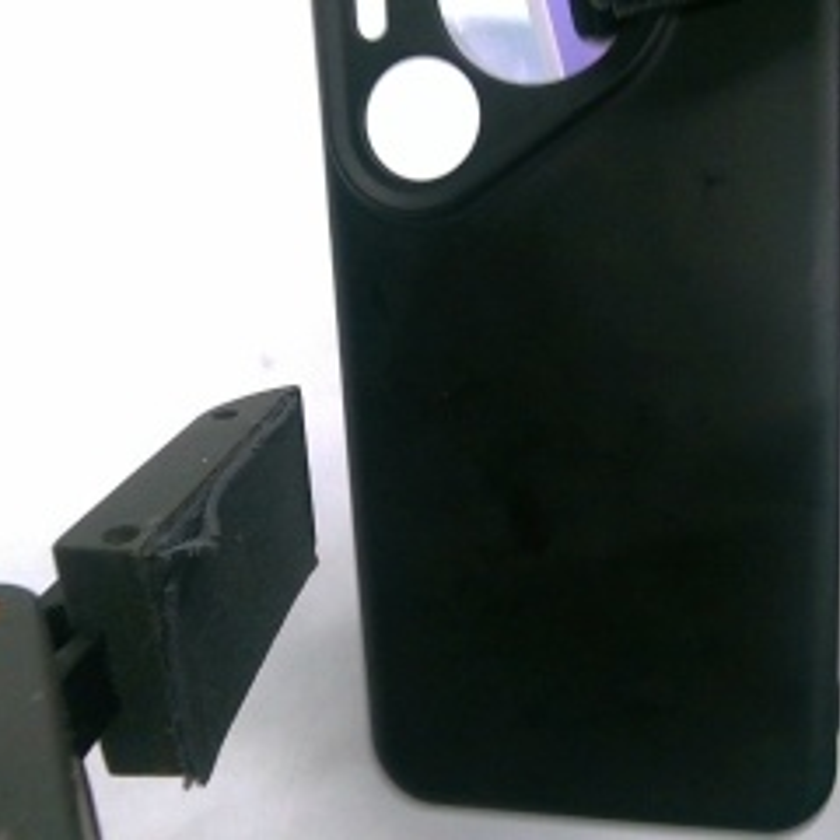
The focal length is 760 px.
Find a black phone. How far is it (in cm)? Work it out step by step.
Pixel: (589, 278)
Opposite edges: (348, 414), (838, 414)
Size in pixels = 838 - 348 = 490 px
Actual size: about 7.3 cm
Distance from the camera = focal length * actual size / size in pixels = 760 * 7.3 / 490 = 11.3 cm
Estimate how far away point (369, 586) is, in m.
0.122
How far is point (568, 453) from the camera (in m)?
0.113
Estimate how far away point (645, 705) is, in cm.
11.6
